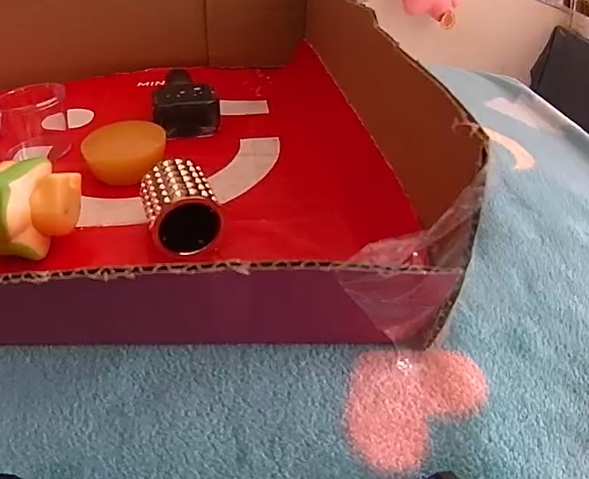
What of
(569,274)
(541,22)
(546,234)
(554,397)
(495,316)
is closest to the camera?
(554,397)

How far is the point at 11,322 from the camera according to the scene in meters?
0.108

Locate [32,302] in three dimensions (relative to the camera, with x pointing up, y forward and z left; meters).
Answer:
(-0.013, 0.099, 0.063)

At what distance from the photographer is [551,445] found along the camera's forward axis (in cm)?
11.5

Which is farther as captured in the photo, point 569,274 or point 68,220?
point 569,274

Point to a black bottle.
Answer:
(185,107)

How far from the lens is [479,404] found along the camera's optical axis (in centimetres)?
12.5

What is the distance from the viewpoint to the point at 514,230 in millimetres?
205

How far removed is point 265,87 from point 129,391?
0.771ft

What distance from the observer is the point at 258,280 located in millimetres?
101

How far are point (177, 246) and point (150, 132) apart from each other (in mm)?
73

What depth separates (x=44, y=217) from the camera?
0.460 feet

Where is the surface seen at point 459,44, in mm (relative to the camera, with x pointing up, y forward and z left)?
(573, 1182, -476)

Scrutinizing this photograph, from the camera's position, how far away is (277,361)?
0.431 feet

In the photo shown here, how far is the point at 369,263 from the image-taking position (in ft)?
0.330

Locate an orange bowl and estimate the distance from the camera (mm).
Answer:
[123, 150], 187 mm

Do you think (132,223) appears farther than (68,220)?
Yes

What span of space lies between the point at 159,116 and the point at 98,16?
137 millimetres

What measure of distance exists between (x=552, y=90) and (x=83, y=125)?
130.7 centimetres
